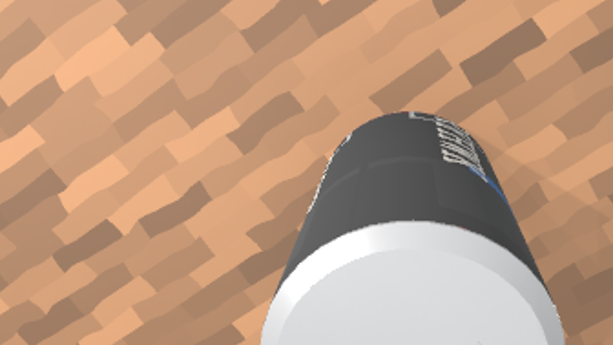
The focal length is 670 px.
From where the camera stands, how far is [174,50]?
250mm

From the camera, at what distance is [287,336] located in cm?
13.8

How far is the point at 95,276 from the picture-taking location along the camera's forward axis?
0.924ft

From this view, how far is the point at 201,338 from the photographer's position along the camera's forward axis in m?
0.283

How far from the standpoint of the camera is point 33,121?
266 mm

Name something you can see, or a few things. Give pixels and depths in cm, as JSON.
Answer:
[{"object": "can", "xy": [411, 314], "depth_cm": 13.3}]

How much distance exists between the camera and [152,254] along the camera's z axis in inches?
10.83

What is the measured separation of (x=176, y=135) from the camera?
0.851ft
